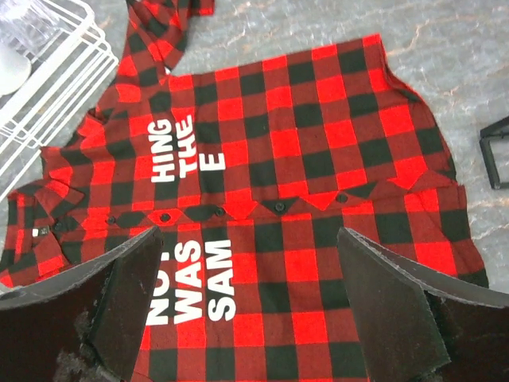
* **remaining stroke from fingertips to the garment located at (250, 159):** 0.248 m
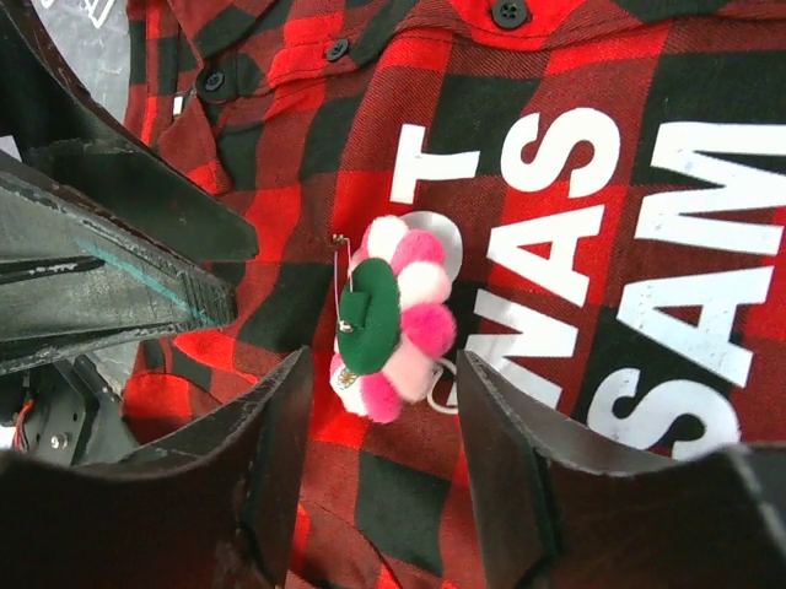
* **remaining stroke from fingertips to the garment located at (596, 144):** 0.058 m
